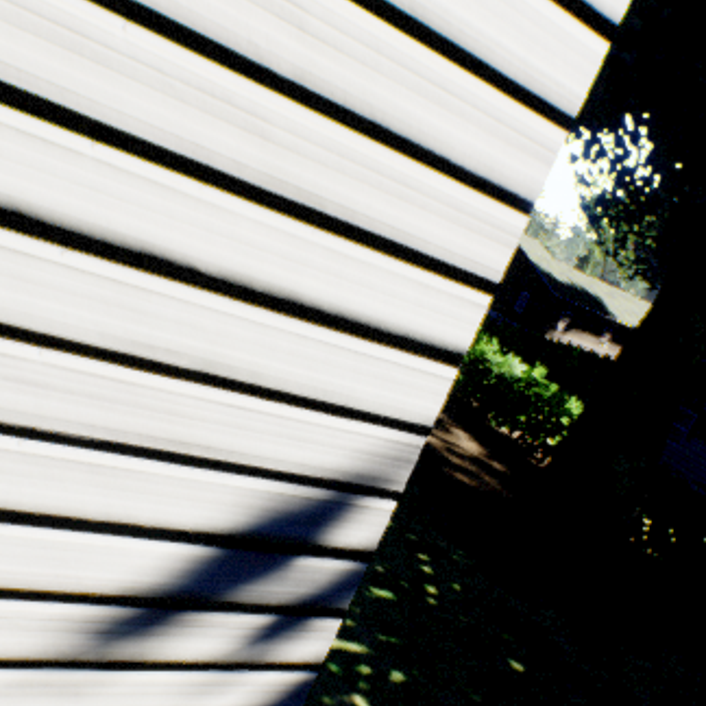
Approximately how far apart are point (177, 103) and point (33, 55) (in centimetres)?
20

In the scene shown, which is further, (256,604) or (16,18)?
(256,604)

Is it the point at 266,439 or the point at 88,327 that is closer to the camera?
the point at 88,327

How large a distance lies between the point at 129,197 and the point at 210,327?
0.25 metres

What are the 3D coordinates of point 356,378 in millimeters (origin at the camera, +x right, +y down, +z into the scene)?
(6, 57, 1399)

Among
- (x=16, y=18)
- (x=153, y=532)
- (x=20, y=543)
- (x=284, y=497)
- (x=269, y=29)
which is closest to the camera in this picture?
(x=16, y=18)

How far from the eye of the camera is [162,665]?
4.79 ft

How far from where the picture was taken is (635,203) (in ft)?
58.9

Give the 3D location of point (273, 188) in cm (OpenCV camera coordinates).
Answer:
(-13, -27, 121)

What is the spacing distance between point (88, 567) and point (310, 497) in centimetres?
46

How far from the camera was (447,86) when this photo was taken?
1268 mm

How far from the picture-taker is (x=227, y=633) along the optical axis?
150 cm

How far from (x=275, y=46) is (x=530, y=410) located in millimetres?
23706

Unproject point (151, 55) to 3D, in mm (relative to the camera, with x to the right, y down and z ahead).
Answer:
(-290, -420, 1076)

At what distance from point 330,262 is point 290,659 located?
0.96 metres

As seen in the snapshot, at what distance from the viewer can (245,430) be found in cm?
134

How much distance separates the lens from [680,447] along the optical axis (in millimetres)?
28644

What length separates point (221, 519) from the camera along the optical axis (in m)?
1.39

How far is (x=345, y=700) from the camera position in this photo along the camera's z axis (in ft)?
25.4

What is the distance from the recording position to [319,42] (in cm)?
116

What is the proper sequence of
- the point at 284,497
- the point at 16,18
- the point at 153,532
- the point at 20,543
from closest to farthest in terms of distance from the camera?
the point at 16,18 < the point at 20,543 < the point at 153,532 < the point at 284,497

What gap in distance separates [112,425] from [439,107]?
31.4 inches

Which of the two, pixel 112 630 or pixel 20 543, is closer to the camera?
pixel 20 543
